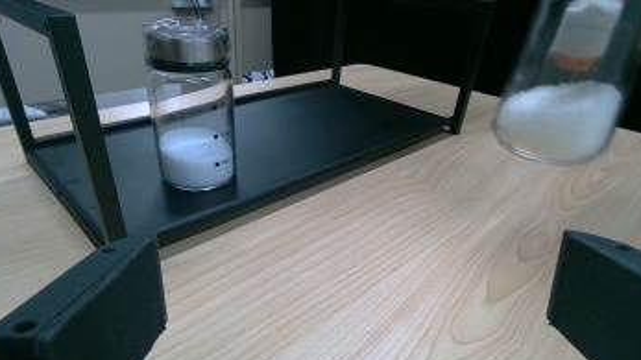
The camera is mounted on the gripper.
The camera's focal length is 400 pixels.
the small jar at pixel (189, 82) span across - 6 cm.
length (the small jar at pixel (189, 82)) - 12 cm.
